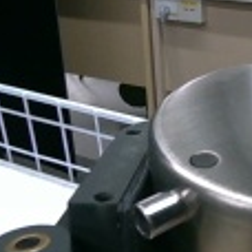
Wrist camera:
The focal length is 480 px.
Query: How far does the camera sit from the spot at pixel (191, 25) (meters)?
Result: 1.578 meters
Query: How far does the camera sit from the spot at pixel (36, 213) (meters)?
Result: 0.269 meters
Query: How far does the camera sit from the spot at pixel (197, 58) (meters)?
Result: 1.620 meters
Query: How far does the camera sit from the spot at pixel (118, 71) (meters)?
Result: 1.843 meters
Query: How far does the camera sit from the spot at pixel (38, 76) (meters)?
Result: 1.361 meters
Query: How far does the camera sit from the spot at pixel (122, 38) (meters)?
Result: 1.763 meters
